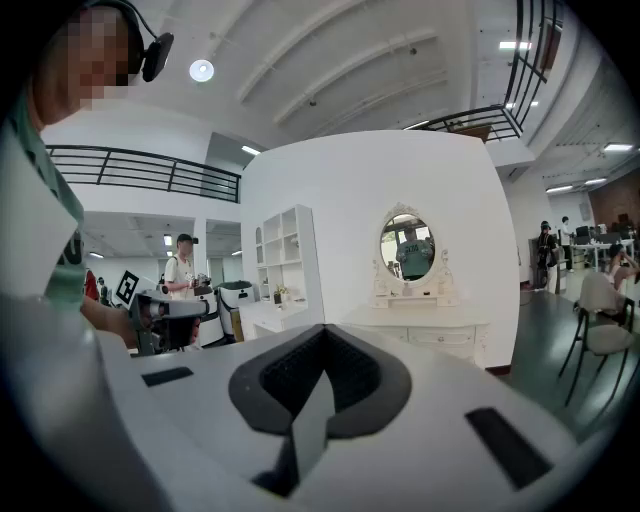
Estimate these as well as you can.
depth of point <221, 143>
I need it in centimeters. Reply in plain English.
The distance from the camera to point <221, 143> is 354 centimetres.

Which is the closer of the two, point <360, 165> or point <299, 196>? Reply in plain English.
Between point <360, 165> and point <299, 196>, the one more in the foreground is point <360, 165>.

Determine whether point <367, 324> or point <198, 260> is closer to the camera. Reply in plain English.
Checking point <367, 324> against point <198, 260>, the one with less depth is point <367, 324>.

Work out how far point <205, 258> is from the camera's viewpoint. I need it in centimeters. Reply in plain English.
Relative to the camera, point <205, 258> sits at a depth of 272 centimetres.

Estimate the distance between the camera and point <458, 271>. I need it in centimeters. Reply in plain English.
Judging by eye, point <458, 271> is 96 centimetres from the camera.

Distance between point <458, 271> and point <299, 196> please
I need it in centimeters. Reply in plain English.
A string stretched from point <458, 271> to point <299, 196> would measure 207 centimetres.

Tell me the distance between point <205, 258> and point <367, 324>. I need it in centimeters. Reply in plain English.
Point <205, 258> and point <367, 324> sit about 326 centimetres from each other.

